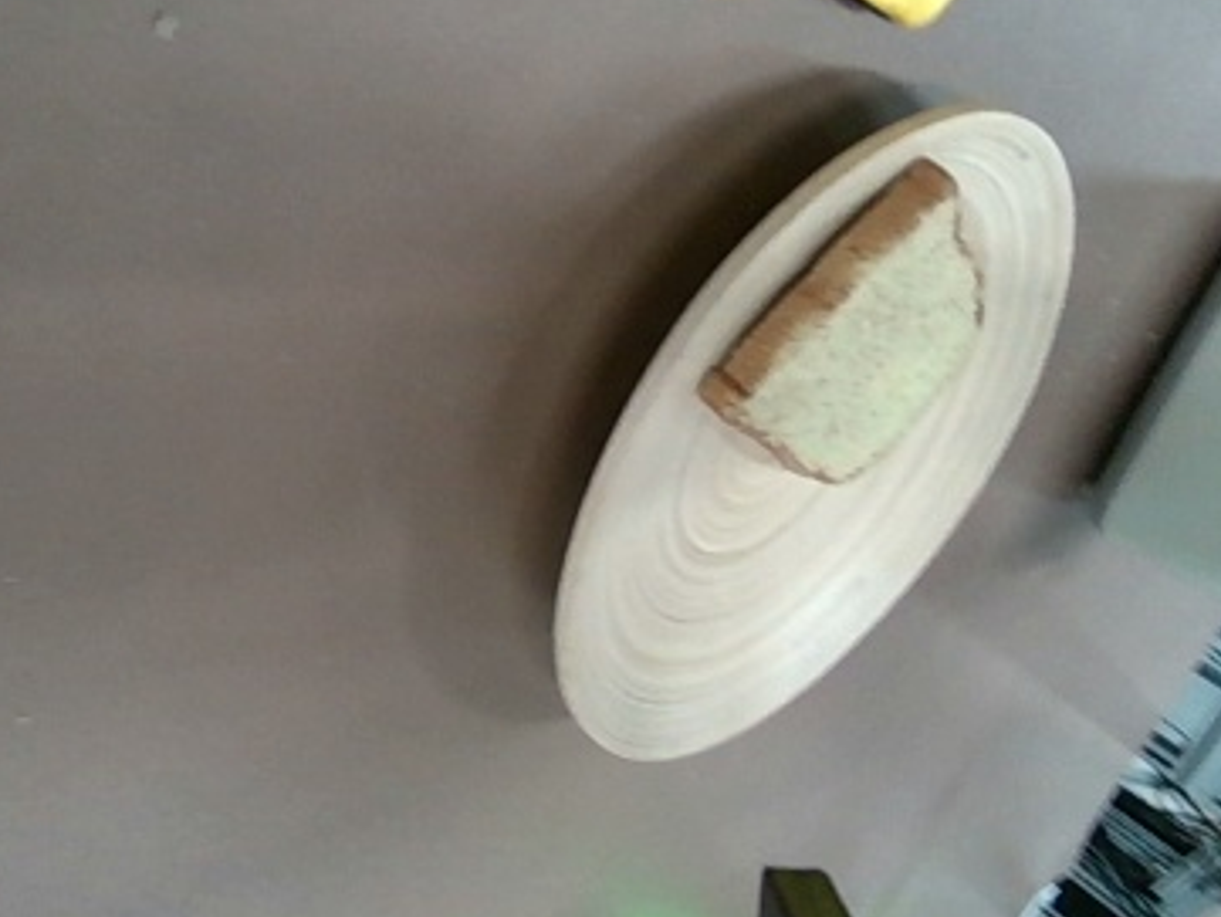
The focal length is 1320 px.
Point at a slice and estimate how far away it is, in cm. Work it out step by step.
Position in the image: (874, 329)
Edges: (764, 448), (962, 239)
Span in the image = sqrt((962 - 764)^2 + (448 - 239)^2) = 288 px
Actual span ≈ 10.7 cm
Distance = focal length * actual span / span in the image = 1320 * 10.7 / 288 = 49.0 cm
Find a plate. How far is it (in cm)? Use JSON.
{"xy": [725, 576], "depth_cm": 57.3}
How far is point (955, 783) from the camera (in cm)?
105.4
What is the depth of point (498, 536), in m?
0.49
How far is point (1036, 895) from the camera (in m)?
1.52
